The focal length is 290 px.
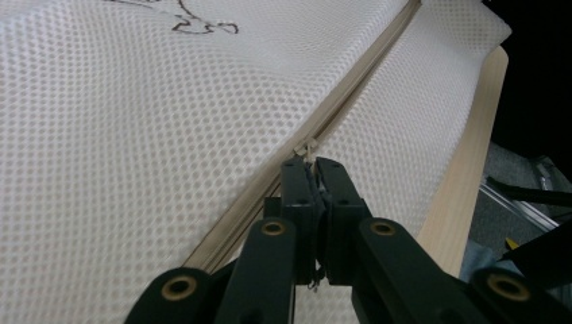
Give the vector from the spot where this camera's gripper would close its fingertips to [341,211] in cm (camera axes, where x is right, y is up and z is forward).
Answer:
(0.5, -0.5, -3.7)

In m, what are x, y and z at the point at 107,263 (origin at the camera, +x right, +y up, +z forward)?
(-0.060, -0.034, 0.097)

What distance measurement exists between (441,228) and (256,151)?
148 millimetres

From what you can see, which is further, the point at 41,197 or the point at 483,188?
the point at 483,188

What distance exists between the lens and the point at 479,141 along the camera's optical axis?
25.1 cm

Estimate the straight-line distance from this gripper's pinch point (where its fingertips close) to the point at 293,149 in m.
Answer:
0.02

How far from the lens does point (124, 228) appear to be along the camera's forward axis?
104 millimetres

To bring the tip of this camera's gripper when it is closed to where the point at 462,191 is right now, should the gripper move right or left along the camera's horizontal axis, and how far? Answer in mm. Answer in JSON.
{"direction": "right", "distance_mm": 121}

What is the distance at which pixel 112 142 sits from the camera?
13.3 centimetres

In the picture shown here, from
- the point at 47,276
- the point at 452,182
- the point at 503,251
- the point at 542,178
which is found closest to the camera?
the point at 47,276

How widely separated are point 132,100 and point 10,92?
52 mm

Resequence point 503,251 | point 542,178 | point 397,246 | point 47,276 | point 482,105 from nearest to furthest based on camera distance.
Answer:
point 397,246
point 47,276
point 482,105
point 503,251
point 542,178

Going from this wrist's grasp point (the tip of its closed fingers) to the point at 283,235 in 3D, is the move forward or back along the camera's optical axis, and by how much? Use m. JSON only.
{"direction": "back", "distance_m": 0.046}

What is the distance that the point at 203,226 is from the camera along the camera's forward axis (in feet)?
0.33

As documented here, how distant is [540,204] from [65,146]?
1.55 metres

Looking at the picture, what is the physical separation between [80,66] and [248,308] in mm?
173

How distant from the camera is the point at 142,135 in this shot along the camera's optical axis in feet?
0.43

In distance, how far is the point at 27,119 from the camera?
0.428ft

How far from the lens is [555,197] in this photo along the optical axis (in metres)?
1.06

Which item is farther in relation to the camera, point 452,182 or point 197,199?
point 452,182

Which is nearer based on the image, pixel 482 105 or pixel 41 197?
pixel 41 197

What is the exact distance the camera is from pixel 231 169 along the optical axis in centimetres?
11.1

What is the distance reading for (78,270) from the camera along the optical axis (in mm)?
96

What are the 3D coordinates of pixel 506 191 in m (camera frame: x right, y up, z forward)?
(0.874, -0.114, 1.150)

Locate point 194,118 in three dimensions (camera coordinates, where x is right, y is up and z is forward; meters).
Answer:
(-0.041, 0.020, 0.131)

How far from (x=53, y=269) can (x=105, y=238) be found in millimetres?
17
